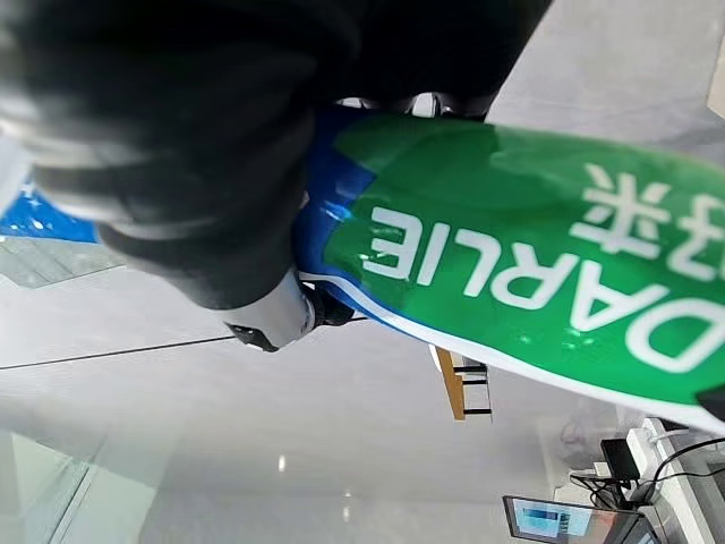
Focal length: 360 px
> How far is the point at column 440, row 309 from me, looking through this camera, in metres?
roughly 0.090 metres
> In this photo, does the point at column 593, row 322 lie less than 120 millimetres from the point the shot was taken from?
yes
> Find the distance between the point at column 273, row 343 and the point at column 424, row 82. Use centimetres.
roughly 8.5 centimetres
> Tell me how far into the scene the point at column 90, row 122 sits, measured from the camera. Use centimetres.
roughly 4.9 centimetres
